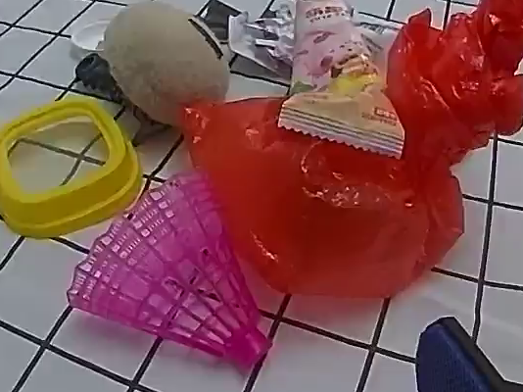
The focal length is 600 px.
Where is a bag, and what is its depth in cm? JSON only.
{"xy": [325, 220], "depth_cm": 19.2}
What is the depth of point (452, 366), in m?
0.10
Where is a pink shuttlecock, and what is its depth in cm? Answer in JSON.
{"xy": [163, 272], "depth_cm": 20.7}
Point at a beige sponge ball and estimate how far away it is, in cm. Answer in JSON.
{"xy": [163, 56], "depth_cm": 26.9}
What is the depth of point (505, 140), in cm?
28.9
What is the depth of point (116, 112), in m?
0.32
